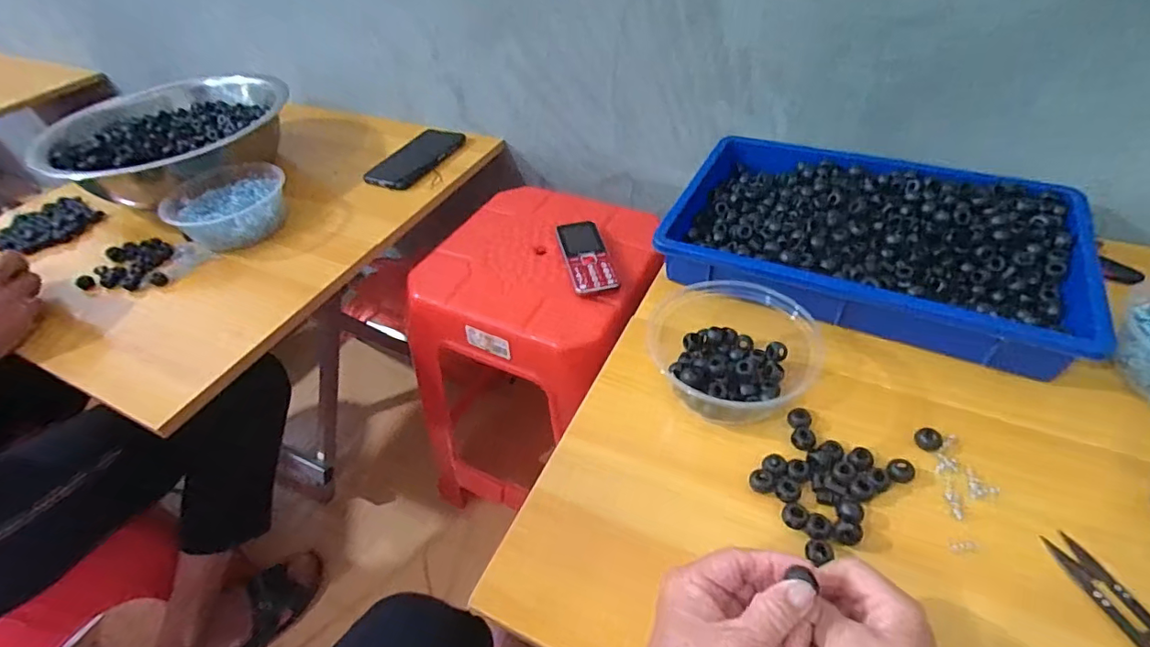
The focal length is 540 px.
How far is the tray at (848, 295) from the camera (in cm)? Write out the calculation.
Edge pixels: (656, 229), (1115, 342)
True size ≈ 48.5 cm
Apparent size = sqrt((1115 - 656)^2 + (342 - 229)^2) = 473 px
Distance = focal length * true size / apparent size = 540 * 48.5 / 473 = 55.4 cm
